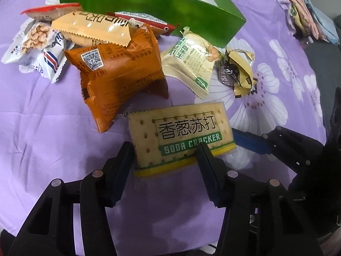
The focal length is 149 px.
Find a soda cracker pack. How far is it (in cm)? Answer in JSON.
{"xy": [182, 135], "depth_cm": 12.4}
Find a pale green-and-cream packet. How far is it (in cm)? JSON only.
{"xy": [189, 62], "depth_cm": 16.1}
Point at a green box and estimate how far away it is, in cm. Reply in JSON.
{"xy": [143, 6], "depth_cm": 15.7}
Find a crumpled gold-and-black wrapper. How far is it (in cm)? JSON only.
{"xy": [237, 69], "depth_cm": 17.0}
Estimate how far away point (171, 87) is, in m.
0.168
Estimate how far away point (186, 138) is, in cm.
12.4
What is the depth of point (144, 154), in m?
0.110
